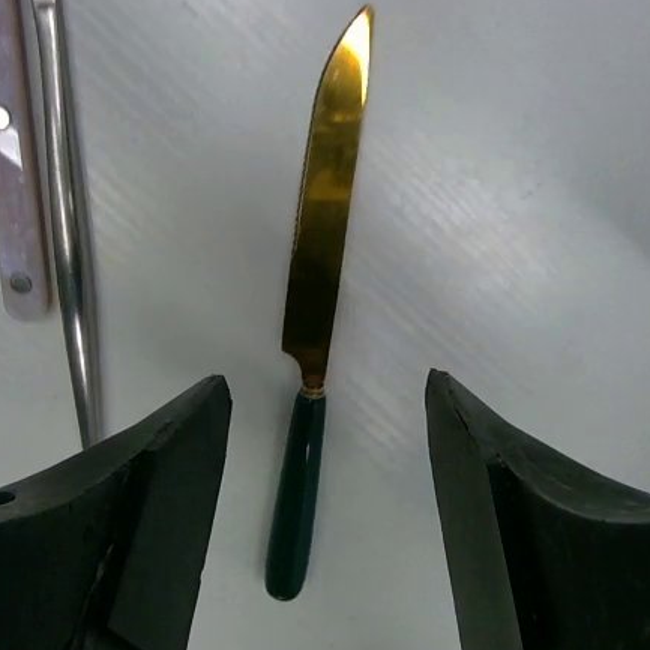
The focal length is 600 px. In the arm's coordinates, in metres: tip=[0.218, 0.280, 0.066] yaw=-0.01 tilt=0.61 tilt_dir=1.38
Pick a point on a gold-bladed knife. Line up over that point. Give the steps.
Gold-bladed knife: pixel (337, 108)
Where the gripper would land: (314, 329)
Error right in the picture ≈ 0.008 m
Error up in the picture ≈ 0.068 m
Picture right, in the arm's axes = (cos(yaw), sin(yaw)) = (cos(-0.01), sin(-0.01)) = (1.000, -0.010)
Picture up, in the arm's axes = (-sin(yaw), cos(yaw)) = (0.010, 1.000)
Move = error right × picture right + error up × picture up = 0.008 × (1.000, -0.010) + 0.068 × (0.010, 1.000) = (0.009, 0.068) m
Target = tip + move = (0.218, 0.280) + (0.009, 0.068) = (0.227, 0.348) m
Length of the move = √(0.009² + 0.068²) = 0.069 m
Already lined up (within 0.02 m)? 0.069 ≥ 0.02, so no
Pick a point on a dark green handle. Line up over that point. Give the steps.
Dark green handle: pixel (290, 542)
Where the gripper would land: (314, 329)
Error right in the picture ≈ -0.010 m
Error up in the picture ≈ -0.078 m
Picture right, in the arm's axes = (cos(yaw), sin(yaw)) = (cos(-0.01), sin(-0.01)) = (1.000, -0.010)
Picture up, in the arm's axes = (-sin(yaw), cos(yaw)) = (0.010, 1.000)
Move = error right × picture right + error up × picture up = -0.010 × (1.000, -0.010) + (-0.078) × (0.010, 1.000) = (-0.011, -0.078) m
Target = tip + move = (0.218, 0.280) + (-0.011, -0.078) = (0.207, 0.202) m
Length of the move = √((-0.011)² + (-0.078)²) = 0.079 m
Already lined up (within 0.02 m)? 0.079 ≥ 0.02, so no
